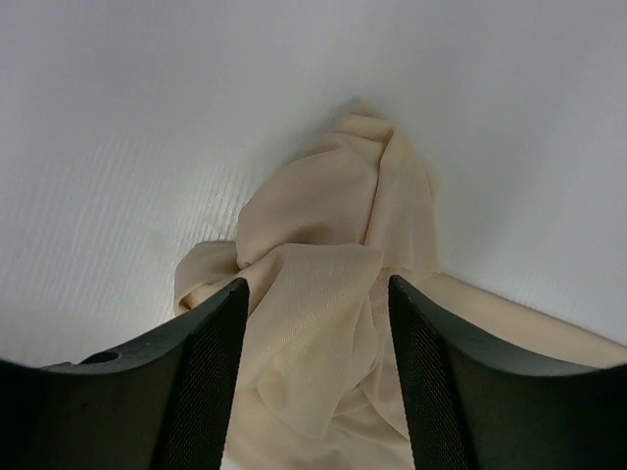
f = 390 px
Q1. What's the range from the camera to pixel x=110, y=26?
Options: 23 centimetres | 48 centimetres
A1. 23 centimetres

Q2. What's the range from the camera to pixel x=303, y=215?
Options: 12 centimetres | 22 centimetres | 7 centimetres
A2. 22 centimetres

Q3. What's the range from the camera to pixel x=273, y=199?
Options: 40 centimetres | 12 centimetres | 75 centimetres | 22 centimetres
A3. 22 centimetres

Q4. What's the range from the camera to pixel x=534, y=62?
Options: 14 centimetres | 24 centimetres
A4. 24 centimetres

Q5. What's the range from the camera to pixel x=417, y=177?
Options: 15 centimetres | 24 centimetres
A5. 24 centimetres

